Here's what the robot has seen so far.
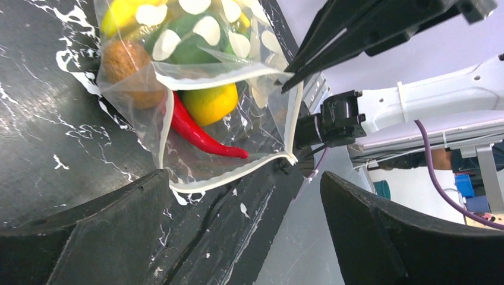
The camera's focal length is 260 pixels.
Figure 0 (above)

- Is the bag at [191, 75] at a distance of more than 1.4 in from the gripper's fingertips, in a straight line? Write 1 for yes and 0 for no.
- 1
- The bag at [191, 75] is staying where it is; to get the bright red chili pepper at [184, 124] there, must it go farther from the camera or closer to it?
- Closer
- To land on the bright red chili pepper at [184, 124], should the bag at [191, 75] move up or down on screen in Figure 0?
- Down
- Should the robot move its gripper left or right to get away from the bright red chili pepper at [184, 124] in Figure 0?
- Right
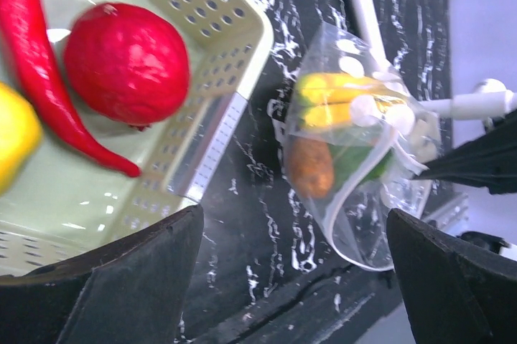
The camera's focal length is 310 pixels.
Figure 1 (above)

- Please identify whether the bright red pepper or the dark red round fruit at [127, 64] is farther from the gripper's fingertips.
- The bright red pepper
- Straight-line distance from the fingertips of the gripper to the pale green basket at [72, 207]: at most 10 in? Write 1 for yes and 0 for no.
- 1
